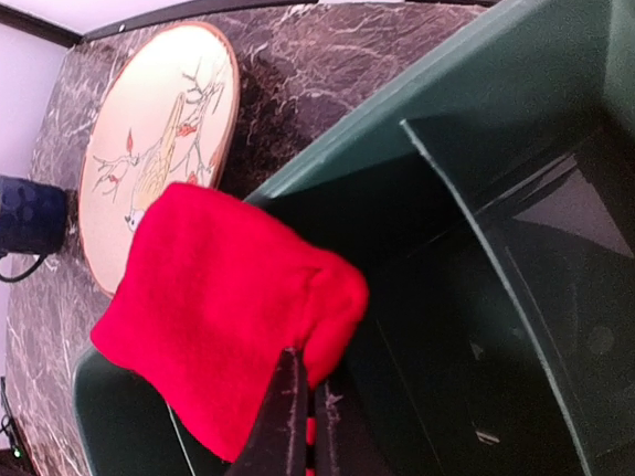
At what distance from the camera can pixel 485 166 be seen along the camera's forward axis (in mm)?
112

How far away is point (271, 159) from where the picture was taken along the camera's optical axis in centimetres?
19.8

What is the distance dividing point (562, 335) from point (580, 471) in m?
0.055

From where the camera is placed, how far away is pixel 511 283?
0.234 ft

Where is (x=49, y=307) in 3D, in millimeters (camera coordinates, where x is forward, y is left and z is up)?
(384, 333, -88)

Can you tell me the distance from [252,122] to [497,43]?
6.57 inches

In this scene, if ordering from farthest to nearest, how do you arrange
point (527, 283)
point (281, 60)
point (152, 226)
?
point (281, 60) > point (527, 283) > point (152, 226)

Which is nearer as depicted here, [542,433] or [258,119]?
[542,433]

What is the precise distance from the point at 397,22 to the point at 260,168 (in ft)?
0.345

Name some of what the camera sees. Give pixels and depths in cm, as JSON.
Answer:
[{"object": "dark blue cup", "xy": [27, 213], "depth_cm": 31.8}, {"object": "green divided tray", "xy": [496, 133], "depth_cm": 9.4}, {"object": "bird drawing", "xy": [159, 144], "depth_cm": 24.2}]

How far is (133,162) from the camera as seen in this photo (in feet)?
0.856

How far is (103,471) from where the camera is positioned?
130 mm

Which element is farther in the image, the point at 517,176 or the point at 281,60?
the point at 281,60

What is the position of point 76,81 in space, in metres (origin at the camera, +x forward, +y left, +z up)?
(0.420, 0.333, 0.217)

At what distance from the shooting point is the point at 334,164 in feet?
0.261

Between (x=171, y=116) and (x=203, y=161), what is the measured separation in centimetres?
5.9

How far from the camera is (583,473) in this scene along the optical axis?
0.098 metres

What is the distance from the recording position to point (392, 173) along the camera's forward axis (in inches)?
3.61
